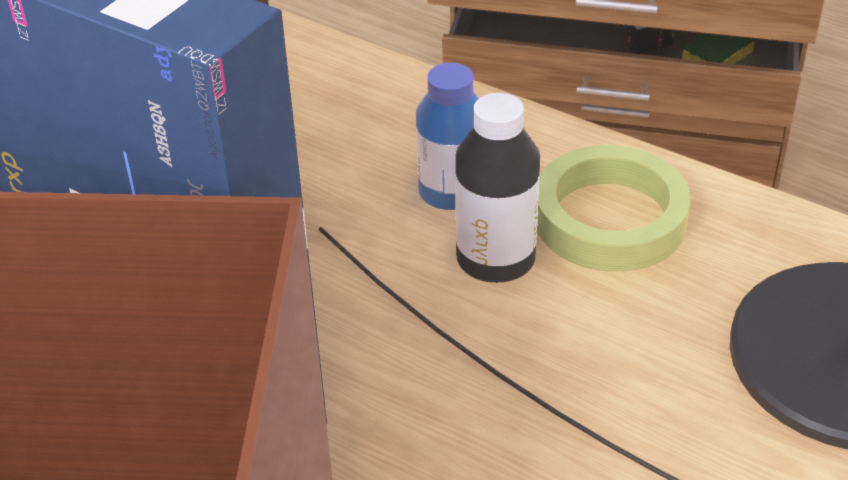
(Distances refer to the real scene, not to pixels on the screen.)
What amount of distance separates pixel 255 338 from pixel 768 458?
306 mm

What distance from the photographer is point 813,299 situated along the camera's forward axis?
32.50 inches

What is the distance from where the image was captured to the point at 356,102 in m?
1.010

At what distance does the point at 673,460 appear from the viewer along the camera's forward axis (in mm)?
753

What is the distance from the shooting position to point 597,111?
2237 mm

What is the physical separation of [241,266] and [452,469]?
0.206m

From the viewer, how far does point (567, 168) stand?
2.983ft

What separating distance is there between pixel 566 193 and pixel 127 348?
37.1 cm

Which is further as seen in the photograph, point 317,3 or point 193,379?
point 317,3

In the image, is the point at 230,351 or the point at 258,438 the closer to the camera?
the point at 258,438

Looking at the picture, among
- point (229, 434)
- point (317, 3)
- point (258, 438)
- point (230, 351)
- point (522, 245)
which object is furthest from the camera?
point (317, 3)

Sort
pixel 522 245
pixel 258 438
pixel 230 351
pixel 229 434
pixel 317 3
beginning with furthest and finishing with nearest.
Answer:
pixel 317 3 > pixel 522 245 > pixel 229 434 > pixel 230 351 > pixel 258 438

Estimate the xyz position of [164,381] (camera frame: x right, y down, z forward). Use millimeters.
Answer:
(-132, 72, 674)

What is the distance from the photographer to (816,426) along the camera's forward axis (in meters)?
0.753

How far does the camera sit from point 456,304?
2.785ft

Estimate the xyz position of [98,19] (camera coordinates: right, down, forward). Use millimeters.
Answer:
(-143, -97, 583)

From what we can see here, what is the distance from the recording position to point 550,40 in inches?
89.78

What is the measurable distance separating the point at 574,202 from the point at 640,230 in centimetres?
7.1

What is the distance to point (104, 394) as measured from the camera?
68.4cm

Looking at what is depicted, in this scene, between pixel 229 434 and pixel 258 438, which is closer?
pixel 258 438

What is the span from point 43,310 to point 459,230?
29.7 cm

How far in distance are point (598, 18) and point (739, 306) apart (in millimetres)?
1159

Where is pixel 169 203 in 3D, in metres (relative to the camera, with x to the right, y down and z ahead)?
(-0.113, -0.016, 0.592)
